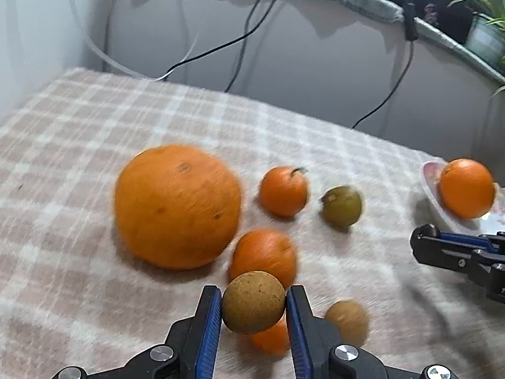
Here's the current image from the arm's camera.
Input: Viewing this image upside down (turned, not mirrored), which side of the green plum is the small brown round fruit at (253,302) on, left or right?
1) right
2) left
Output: 1
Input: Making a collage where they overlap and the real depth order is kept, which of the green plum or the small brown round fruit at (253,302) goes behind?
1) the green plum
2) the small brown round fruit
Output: 1
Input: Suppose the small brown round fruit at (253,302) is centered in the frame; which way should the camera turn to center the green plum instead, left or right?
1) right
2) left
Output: 1
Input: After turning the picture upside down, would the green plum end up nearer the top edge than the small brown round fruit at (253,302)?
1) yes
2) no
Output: 2
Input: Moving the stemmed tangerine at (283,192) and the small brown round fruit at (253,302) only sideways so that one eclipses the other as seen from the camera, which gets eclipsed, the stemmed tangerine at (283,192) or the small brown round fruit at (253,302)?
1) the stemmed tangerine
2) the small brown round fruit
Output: 1
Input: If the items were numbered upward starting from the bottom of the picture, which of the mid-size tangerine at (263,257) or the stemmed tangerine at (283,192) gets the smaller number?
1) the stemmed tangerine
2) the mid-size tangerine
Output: 2
